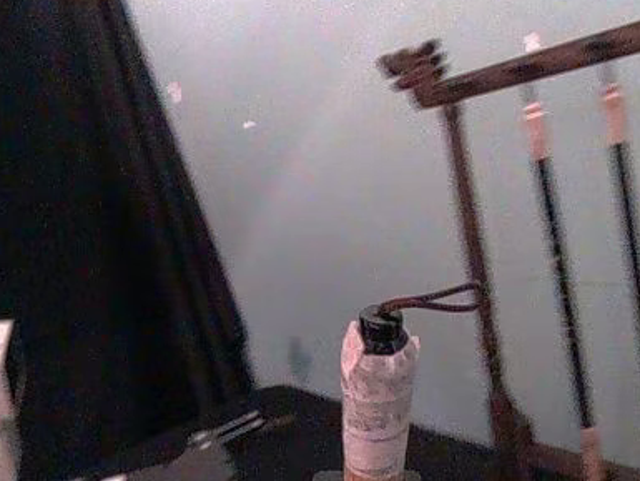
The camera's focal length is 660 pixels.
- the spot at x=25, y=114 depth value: 93.3 centimetres
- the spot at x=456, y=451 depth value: 64.4 centimetres
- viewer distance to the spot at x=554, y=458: 39.4 centimetres
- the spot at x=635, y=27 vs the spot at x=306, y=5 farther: The spot at x=306, y=5
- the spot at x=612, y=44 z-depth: 30.2 centimetres
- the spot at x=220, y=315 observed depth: 102.6 centimetres
